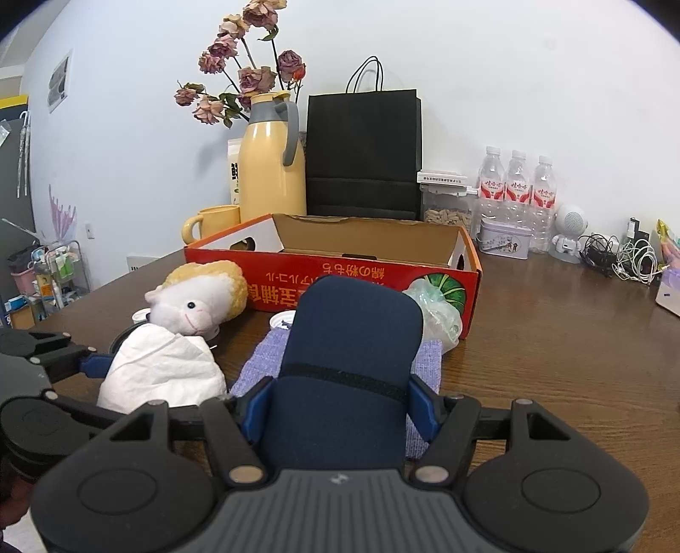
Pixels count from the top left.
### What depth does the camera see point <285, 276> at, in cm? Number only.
31.6

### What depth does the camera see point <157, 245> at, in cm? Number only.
108.8

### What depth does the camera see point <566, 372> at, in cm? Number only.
23.6

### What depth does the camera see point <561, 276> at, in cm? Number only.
47.7

